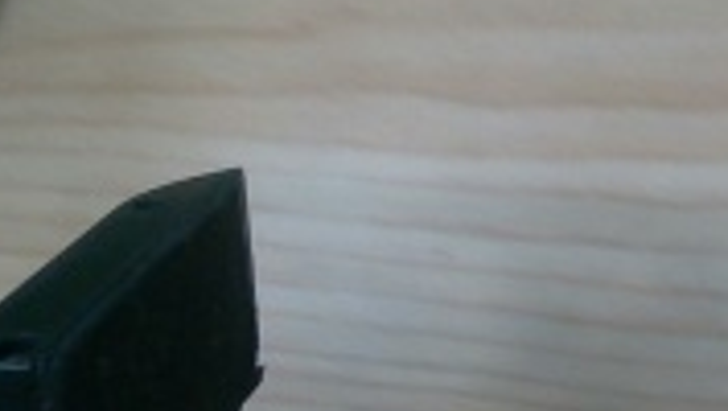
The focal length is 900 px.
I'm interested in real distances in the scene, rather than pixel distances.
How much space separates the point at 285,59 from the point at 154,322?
0.124 metres

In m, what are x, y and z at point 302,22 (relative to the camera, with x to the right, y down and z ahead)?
(-0.012, -0.039, 0.196)

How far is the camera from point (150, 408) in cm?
7.5

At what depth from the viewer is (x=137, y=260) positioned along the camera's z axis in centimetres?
7.5

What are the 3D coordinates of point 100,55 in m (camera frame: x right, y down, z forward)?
(-0.055, -0.032, 0.203)

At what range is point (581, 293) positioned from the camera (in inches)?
5.96

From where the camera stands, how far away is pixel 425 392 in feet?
0.491

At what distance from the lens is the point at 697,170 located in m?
0.157

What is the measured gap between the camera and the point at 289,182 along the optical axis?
176 millimetres

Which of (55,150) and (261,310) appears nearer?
(261,310)

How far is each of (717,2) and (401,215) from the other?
7.9 centimetres

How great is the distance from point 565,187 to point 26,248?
10.2 cm

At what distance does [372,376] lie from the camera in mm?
154

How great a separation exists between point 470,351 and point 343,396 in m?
0.022

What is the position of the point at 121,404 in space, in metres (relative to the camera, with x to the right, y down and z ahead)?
(-0.017, 0.015, 0.071)

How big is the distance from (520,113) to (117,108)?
83mm

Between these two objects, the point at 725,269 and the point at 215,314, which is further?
the point at 725,269

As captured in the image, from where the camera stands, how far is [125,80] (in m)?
0.198

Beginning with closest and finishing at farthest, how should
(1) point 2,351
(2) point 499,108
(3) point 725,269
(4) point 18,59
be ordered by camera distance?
(1) point 2,351 < (3) point 725,269 < (2) point 499,108 < (4) point 18,59

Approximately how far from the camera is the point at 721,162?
15.7cm

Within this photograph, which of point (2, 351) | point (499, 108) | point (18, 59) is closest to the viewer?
point (2, 351)
